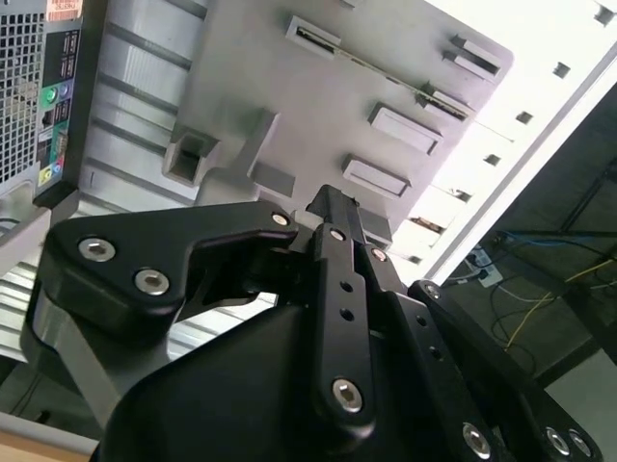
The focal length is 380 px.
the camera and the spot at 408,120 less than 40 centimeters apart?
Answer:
yes
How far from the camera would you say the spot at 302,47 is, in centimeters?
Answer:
about 28.0 centimeters
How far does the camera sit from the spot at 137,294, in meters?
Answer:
about 0.069 meters
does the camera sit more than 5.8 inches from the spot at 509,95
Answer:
yes
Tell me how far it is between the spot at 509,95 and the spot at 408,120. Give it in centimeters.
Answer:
about 8.4 centimeters
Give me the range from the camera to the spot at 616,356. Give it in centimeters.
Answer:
about 108.8 centimeters
